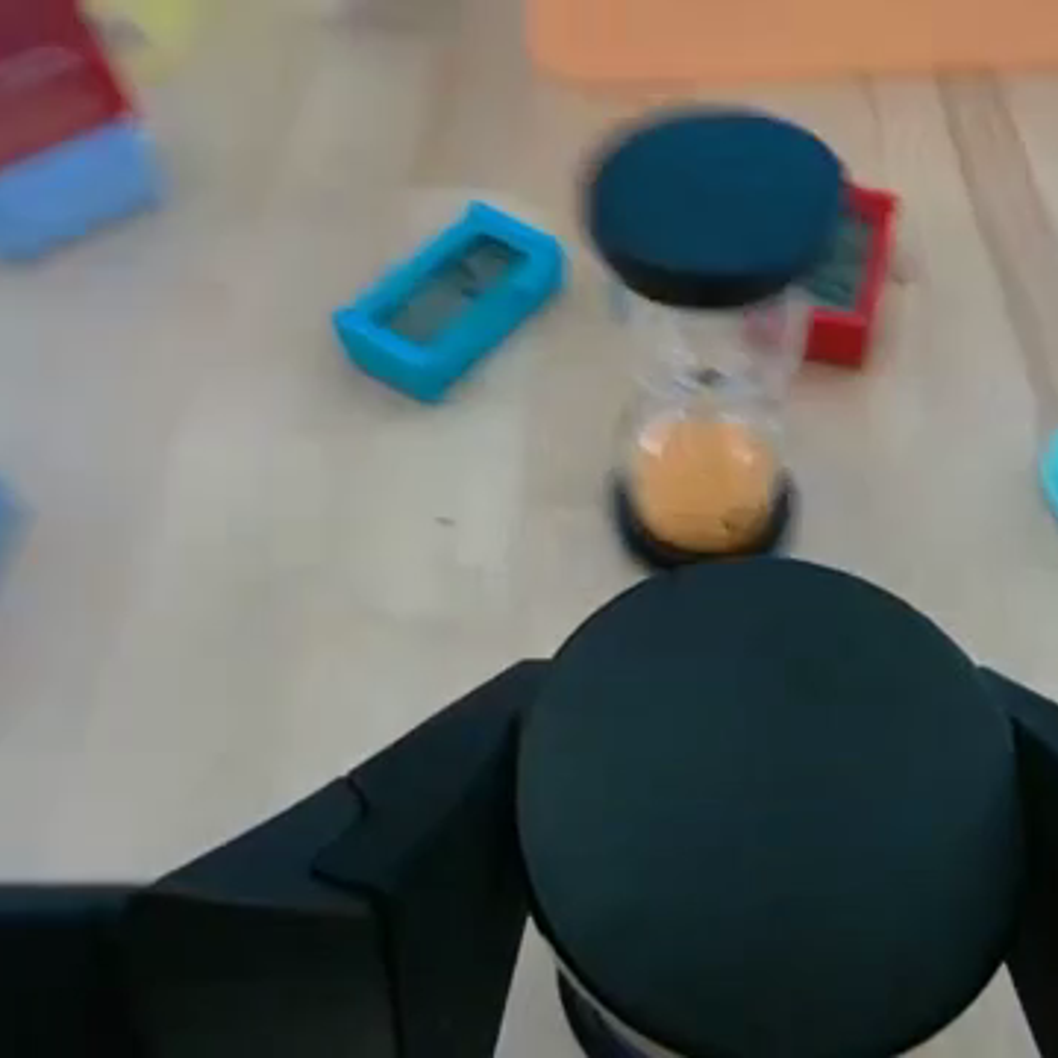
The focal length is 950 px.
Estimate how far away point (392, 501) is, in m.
0.248
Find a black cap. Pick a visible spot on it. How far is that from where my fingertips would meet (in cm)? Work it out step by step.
Where the fingertips would meet: at (746, 704), depth: about 11.0 cm
Black cap: at (718, 180), depth: about 16.3 cm
Forward = object depth - fingertip depth = 16.3 - 11.0 = 5.3 cm
Right of the fingertips: about 0.0 cm
Down from the fingertips: about -8.0 cm
Straight-line distance = sqrt(forward^2 + right^2 + down^2) = sqrt(5.3^2 + 0.0^2 + (-8.0)^2) = 9.6 cm
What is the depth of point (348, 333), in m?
0.262
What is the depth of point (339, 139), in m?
0.337
